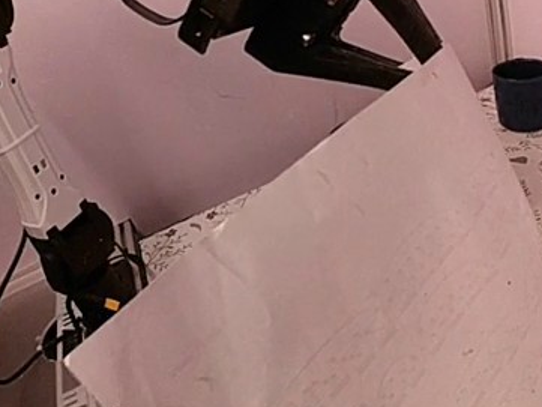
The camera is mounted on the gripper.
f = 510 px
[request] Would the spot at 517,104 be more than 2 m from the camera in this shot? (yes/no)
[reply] no
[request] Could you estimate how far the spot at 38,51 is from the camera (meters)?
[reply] ~0.642 m
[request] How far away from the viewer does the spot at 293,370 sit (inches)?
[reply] ~4.8 in
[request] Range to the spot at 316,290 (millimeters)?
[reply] ~127 mm
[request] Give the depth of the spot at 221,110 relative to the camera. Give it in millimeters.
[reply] ~769 mm
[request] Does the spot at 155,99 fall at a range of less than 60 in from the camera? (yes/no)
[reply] yes
